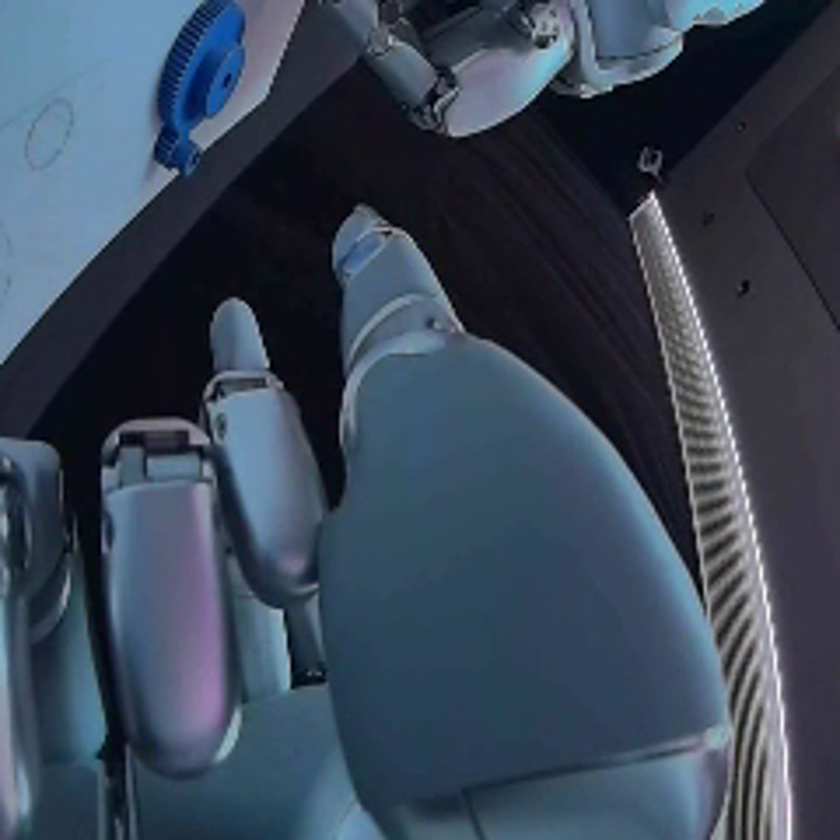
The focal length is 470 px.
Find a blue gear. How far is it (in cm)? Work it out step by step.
Location: (204, 64)
Endpoints: (158, 158), (235, 5)
Size in pixels = √((235 - 158)² + (158 - 5)²) = 171 px
Physical size ≈ 7.4 cm
Depth = focal length × physical size / size in pixels = 470 × 7.4 / 171 = 20.3 cm
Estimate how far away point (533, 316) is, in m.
1.256
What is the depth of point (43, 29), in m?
0.104
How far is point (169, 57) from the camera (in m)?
0.183
